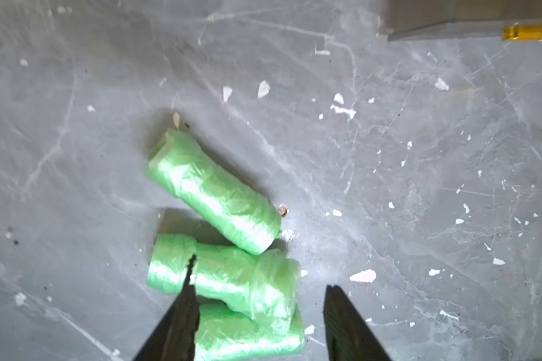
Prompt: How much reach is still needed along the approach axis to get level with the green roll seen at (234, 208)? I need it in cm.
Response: 9.8 centimeters

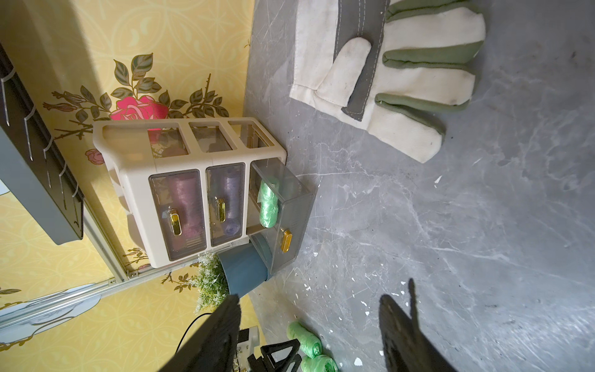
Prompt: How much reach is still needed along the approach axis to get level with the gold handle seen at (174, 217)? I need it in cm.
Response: 22.1 centimeters

